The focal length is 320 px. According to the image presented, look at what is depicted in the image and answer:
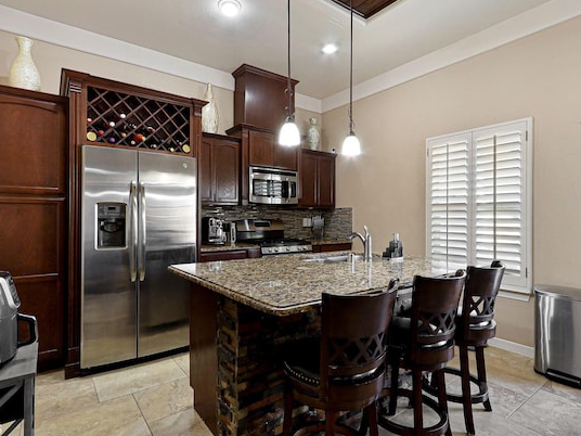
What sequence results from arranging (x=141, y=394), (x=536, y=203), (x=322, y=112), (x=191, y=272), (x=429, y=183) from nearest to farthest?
1. (x=191, y=272)
2. (x=141, y=394)
3. (x=536, y=203)
4. (x=429, y=183)
5. (x=322, y=112)

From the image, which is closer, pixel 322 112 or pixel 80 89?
pixel 80 89

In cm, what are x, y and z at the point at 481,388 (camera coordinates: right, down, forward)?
(123, 110, 215)

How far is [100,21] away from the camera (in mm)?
3031

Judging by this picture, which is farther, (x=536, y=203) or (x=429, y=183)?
(x=429, y=183)

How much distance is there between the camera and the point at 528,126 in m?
3.11

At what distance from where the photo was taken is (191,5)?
9.33 ft

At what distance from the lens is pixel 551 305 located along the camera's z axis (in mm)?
2713

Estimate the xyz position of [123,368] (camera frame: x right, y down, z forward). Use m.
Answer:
(-1.46, 1.31, 2.73)

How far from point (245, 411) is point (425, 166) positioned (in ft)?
11.0

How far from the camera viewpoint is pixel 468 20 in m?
3.20

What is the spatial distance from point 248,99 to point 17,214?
9.19ft

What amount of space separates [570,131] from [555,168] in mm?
317

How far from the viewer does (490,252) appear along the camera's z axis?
3.34m

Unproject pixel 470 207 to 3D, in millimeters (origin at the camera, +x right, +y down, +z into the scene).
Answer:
(1873, -106, 3479)

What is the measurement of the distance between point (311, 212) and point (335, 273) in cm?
324

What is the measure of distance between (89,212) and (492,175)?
12.3ft

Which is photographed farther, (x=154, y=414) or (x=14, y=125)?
(x=14, y=125)

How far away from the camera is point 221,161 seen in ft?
12.7

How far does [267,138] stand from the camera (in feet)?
13.9

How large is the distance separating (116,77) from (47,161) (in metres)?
1.34

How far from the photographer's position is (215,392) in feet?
5.98

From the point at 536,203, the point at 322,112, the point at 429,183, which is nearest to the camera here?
the point at 536,203
